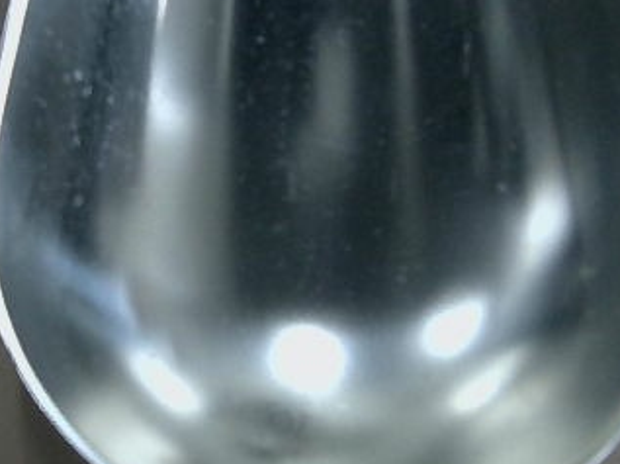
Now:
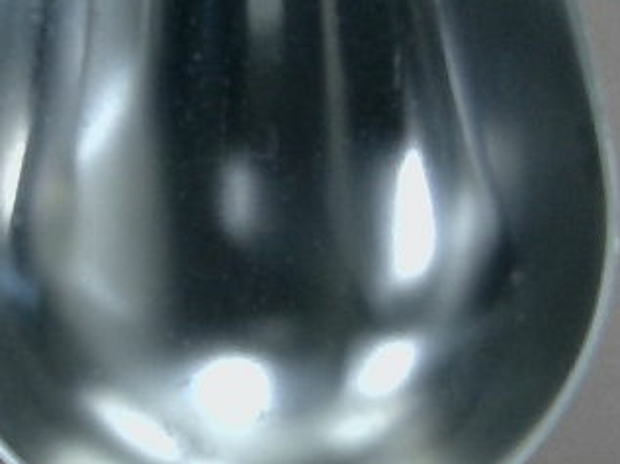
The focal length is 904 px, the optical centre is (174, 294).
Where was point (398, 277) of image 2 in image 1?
moved
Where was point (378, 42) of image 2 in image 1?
moved
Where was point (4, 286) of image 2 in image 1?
moved
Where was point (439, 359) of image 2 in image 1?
moved
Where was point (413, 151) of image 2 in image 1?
moved
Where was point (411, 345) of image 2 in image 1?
moved
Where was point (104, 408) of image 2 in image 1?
moved
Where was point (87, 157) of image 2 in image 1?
moved
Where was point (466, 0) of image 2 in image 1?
moved
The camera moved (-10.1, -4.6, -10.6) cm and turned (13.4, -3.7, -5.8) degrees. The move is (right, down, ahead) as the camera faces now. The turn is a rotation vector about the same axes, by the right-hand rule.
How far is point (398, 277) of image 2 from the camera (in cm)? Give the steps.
In image 1: it moved, so can't triangulate
Depth by eye: about 11.6 cm
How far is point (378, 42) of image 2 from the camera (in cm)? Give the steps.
In image 1: it moved, so can't triangulate
Depth by eye: about 12.5 cm
